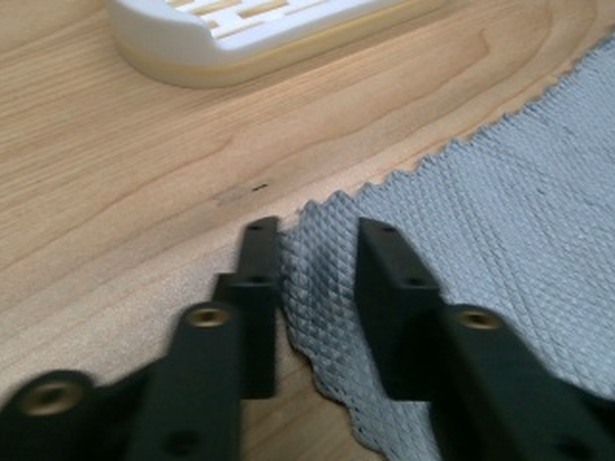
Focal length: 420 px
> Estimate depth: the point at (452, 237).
11.4 cm
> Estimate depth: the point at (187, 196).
12.3 cm
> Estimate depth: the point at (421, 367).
7.7 cm
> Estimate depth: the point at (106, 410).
5.7 cm
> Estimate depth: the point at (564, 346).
9.9 cm
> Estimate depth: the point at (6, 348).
9.3 cm
